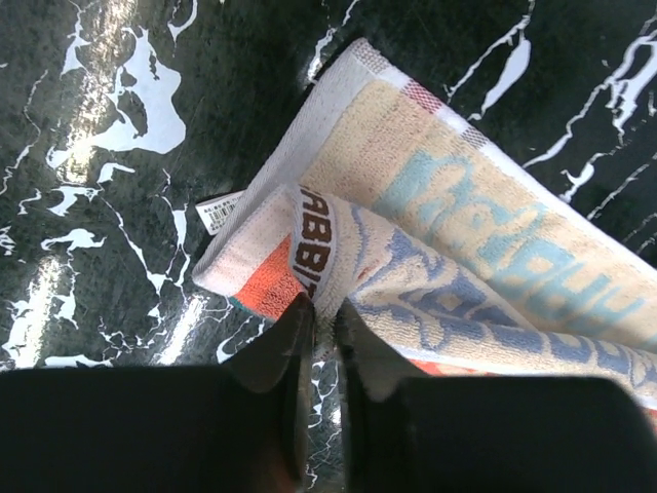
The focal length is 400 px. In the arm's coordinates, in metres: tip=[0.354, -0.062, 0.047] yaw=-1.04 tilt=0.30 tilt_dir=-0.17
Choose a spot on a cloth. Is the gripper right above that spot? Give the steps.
Cloth: pixel (375, 143)
Going straight down, the gripper lands at: (324, 302)
Offset right in the image ≈ 0.026 m
Offset up in the image ≈ 0.046 m
Image right, in the arm's axes = (cos(yaw), sin(yaw)) = (cos(-1.04), sin(-1.04)) = (0.506, -0.862)
Image up, in the arm's axes = (-sin(yaw), cos(yaw)) = (0.862, 0.506)
Move = offset right × image right + offset up × image up = 0.026 × (0.506, -0.862) + 0.046 × (0.862, 0.506) = (0.053, 0.001) m
New position = tip + move = (0.354, -0.062) + (0.053, 0.001) = (0.407, -0.061) m
Length of the move = √(0.053² + 0.001²) = 0.053 m
Lined up (within 0.02 m)? 0.053 ≥ 0.02, so no
